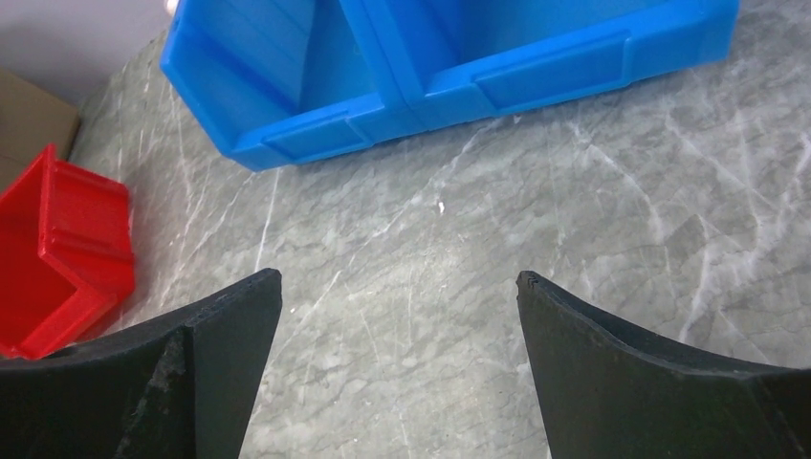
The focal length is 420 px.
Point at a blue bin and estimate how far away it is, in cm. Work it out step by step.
Pixel: (491, 57)
Opposite edges: (390, 64), (697, 64)
Apparent span = 697 - 390 = 307 px
Physical span ≈ 14.8 cm
Depth = focal length × physical span / apparent span = 420 × 14.8 / 307 = 20.2 cm
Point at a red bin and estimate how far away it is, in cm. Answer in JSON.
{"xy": [66, 246], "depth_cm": 35.2}
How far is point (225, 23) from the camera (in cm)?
30.1
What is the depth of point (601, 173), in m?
0.224
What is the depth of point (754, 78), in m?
0.203
